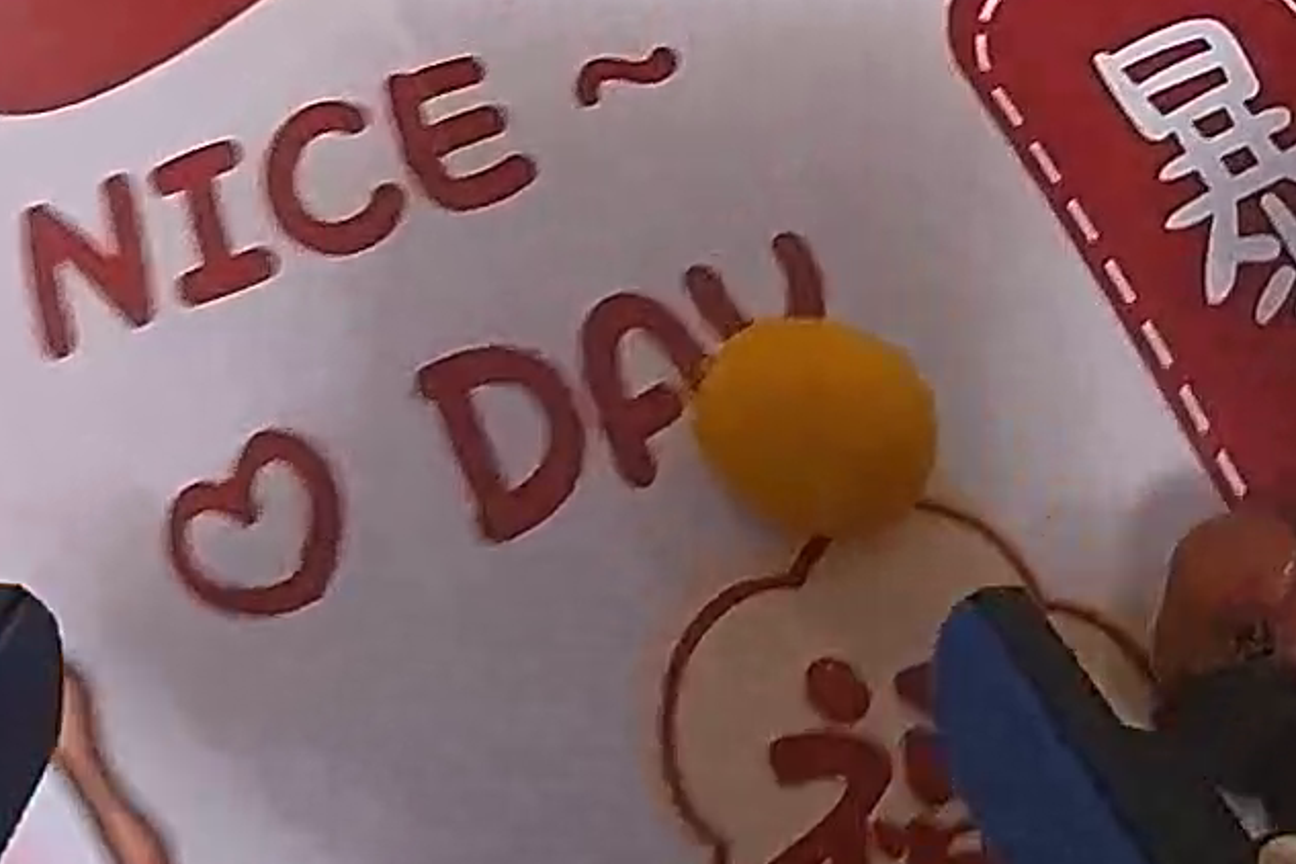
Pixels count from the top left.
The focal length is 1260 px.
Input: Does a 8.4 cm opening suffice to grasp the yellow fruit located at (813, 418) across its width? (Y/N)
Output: Y
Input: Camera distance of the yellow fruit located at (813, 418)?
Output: 17.1 cm
